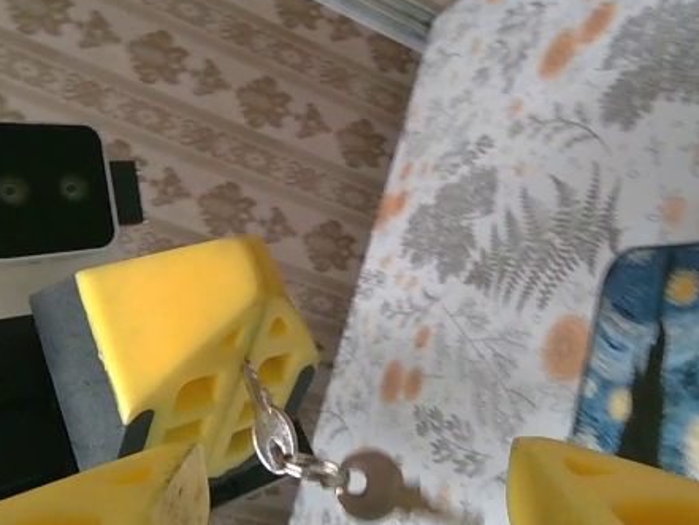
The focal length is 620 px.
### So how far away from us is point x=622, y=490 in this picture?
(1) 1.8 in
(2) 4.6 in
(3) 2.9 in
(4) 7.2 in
(3) 2.9 in

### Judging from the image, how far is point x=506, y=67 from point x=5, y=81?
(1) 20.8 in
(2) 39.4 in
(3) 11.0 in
(1) 20.8 in

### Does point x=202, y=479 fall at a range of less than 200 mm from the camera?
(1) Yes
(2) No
(1) Yes

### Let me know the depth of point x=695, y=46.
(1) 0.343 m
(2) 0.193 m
(1) 0.343 m

